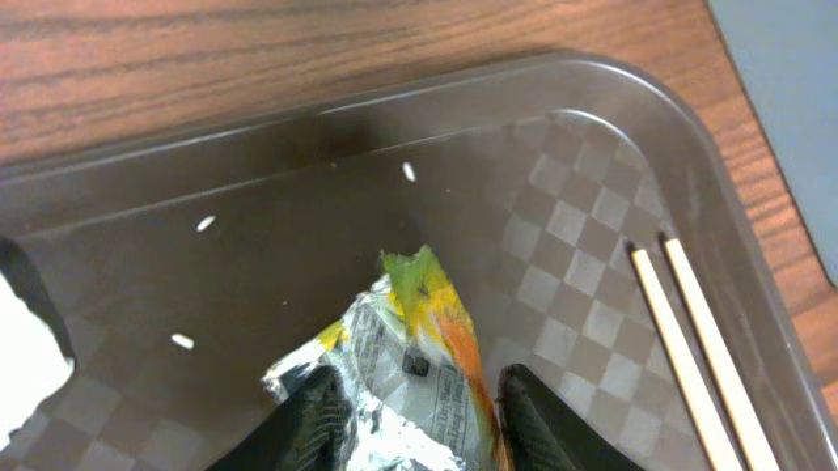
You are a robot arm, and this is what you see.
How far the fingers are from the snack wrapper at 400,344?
Roughly 1.6cm
